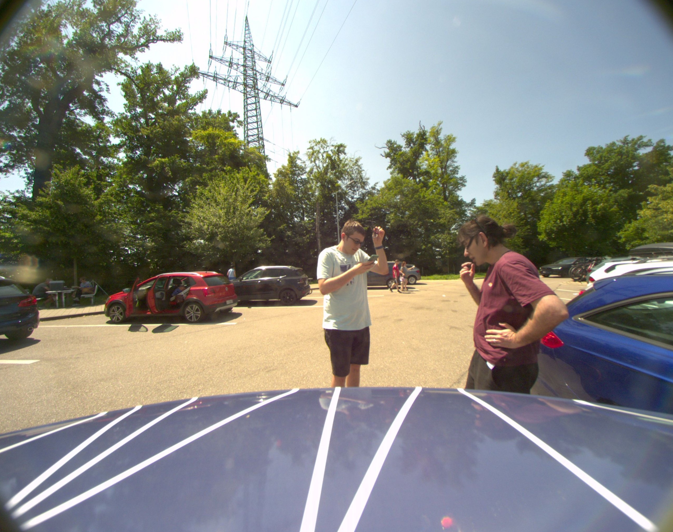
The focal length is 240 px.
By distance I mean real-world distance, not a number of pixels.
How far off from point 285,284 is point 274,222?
59.6 feet

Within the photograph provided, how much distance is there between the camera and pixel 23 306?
17.8 feet

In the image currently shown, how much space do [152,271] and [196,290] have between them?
17383mm

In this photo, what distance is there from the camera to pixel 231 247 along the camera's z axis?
17.1 meters

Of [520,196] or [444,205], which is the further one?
[520,196]

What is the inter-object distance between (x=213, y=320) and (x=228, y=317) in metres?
0.47

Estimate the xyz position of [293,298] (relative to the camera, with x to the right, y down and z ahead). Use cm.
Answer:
(-170, 128, 948)

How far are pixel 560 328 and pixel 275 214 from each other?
24504 millimetres

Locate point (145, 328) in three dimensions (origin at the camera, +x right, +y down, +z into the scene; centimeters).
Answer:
(-567, 185, 710)

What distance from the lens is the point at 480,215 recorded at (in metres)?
35.2

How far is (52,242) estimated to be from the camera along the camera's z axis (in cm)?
1090

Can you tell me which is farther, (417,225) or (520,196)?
(520,196)

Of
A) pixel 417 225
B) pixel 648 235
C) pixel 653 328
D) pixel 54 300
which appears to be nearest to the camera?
pixel 653 328

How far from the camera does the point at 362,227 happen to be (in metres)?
26.9

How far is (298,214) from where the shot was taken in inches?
1087

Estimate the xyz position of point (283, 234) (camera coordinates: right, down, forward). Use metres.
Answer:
(-5.17, -3.01, 23.20)

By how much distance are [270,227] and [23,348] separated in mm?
18682

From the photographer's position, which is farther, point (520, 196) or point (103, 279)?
point (520, 196)

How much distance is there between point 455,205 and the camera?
3395 cm

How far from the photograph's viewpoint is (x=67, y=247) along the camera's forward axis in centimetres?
1166

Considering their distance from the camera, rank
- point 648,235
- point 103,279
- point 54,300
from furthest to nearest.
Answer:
point 103,279, point 648,235, point 54,300

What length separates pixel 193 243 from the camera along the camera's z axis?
17.7m

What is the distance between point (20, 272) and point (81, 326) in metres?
19.7
